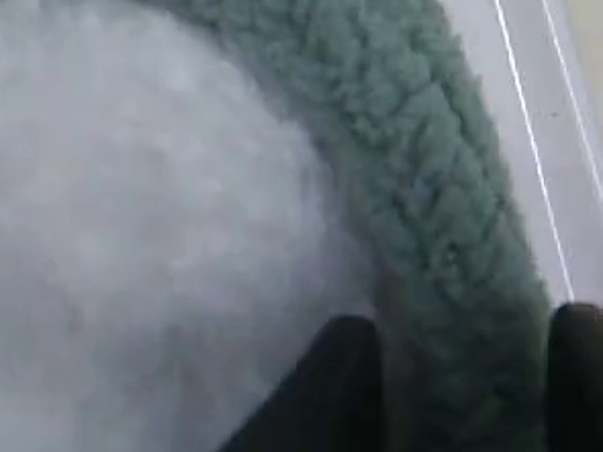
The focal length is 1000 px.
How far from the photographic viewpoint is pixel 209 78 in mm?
121

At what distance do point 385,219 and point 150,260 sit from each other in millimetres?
28

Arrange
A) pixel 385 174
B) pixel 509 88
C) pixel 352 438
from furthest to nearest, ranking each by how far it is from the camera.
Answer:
pixel 509 88
pixel 385 174
pixel 352 438

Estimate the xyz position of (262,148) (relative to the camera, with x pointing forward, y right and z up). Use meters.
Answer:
(0.121, -0.005, 0.009)

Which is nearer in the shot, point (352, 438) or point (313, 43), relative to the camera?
point (352, 438)

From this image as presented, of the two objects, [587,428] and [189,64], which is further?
[189,64]

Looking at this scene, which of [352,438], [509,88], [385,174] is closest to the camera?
[352,438]

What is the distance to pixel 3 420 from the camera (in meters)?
0.13

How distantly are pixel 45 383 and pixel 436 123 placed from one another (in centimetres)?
5.5

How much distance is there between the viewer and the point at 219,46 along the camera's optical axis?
0.12m

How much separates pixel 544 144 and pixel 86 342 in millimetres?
222

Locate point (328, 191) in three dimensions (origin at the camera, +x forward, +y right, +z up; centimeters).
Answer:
(12.1, 0.3, 0.4)

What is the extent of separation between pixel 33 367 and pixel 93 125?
0.095ft

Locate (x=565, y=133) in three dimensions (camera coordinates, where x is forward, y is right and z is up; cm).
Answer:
(31.7, 8.5, 2.9)

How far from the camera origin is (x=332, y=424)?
0.09m

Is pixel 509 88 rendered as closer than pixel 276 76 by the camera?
No

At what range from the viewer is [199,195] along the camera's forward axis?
120 millimetres

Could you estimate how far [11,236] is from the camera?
0.12m

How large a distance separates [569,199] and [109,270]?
222 millimetres

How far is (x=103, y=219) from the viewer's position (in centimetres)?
12.2

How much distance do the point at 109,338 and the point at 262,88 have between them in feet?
0.11

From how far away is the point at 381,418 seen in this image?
4.56 inches

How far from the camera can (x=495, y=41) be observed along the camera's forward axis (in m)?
0.32
